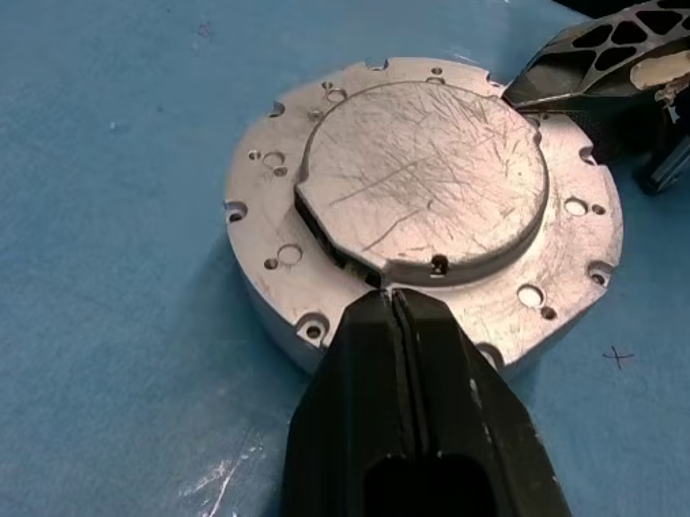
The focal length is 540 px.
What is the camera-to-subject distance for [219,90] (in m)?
0.185

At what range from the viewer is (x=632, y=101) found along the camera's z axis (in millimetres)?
141

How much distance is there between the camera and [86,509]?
111 millimetres

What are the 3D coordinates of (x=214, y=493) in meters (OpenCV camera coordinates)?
(-0.028, 0.050, 0.116)

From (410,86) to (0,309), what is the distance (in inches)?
4.54

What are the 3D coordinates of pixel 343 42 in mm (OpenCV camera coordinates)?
(0, -87, 213)

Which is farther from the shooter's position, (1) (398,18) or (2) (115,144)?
(1) (398,18)

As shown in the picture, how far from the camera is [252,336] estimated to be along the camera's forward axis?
0.137 metres

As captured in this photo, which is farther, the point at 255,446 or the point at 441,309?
the point at 255,446

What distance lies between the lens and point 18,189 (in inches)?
6.00

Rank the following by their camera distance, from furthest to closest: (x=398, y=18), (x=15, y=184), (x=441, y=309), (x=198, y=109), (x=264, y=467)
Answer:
(x=398, y=18), (x=198, y=109), (x=15, y=184), (x=264, y=467), (x=441, y=309)

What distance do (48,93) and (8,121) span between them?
17 millimetres

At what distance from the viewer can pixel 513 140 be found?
0.123m

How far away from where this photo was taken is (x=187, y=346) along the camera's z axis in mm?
133

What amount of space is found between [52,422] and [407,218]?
0.090 metres

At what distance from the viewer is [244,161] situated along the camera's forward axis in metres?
0.121

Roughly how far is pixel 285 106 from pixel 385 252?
0.166 ft

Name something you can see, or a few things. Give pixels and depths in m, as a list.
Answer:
- lid (421, 177): 0.115 m
